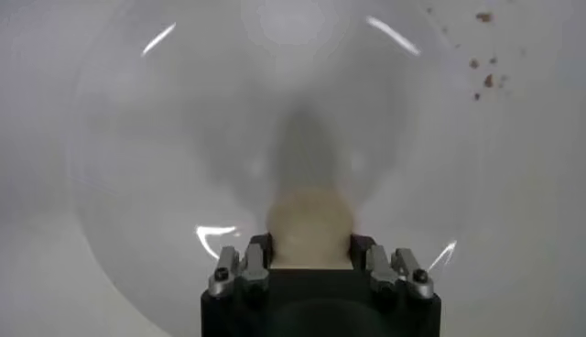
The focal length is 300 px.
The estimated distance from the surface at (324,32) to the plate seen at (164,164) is 0.17 m.
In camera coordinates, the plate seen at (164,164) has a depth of 0.24 m.
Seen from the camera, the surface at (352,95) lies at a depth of 0.25 m.
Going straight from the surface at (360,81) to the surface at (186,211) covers 0.18 m.
